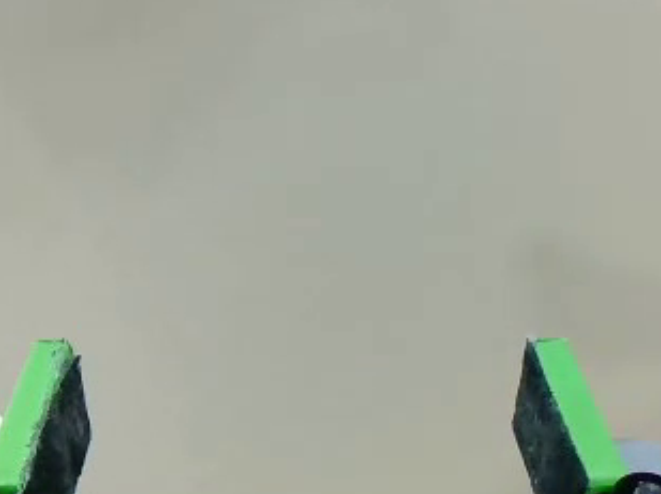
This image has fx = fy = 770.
(1) Give me the range from the camera to the point at (448, 439). Report lengths in centimetres.
Solution: About 38.7 centimetres
(2) What's the depth to the point at (159, 182)? Report lengths in centimetres.
Solution: About 40.5 centimetres
(3) Estimate the camera's range to the point at (116, 386). Report lengths in centimetres.
Solution: About 40.4 centimetres
